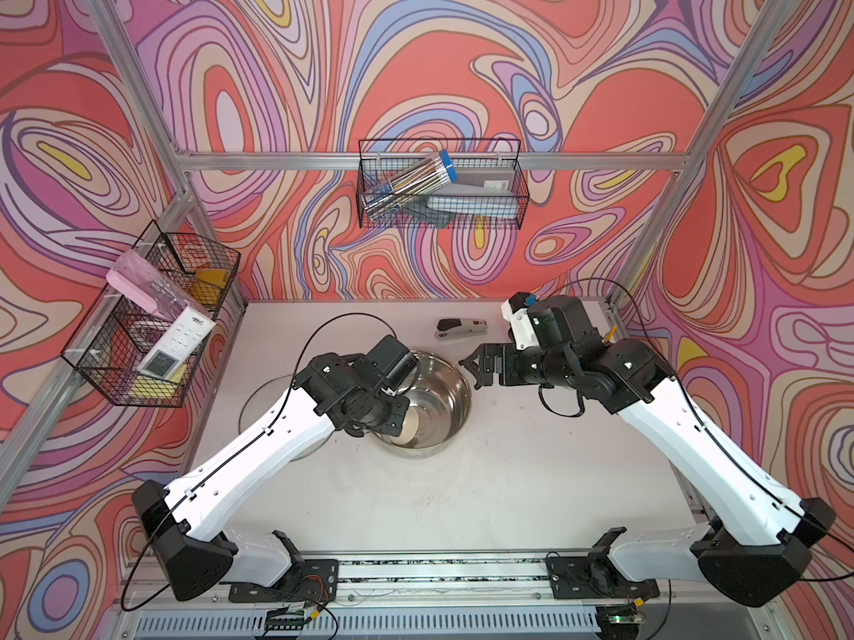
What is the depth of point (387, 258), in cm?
115.8
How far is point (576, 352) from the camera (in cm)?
49.1
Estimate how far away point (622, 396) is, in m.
0.448
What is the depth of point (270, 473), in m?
0.438
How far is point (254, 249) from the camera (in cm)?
111.7
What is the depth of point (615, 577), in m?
0.652
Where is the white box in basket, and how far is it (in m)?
(484, 191), 0.900 m
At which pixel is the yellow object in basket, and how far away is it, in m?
(206, 286), 0.790 m
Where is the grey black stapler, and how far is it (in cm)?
(447, 328), 110.3 cm
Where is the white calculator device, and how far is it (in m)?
(165, 358), 0.704 m
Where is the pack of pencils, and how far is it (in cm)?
(439, 171), 79.1 cm
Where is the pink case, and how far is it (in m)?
(160, 291), 0.734 m
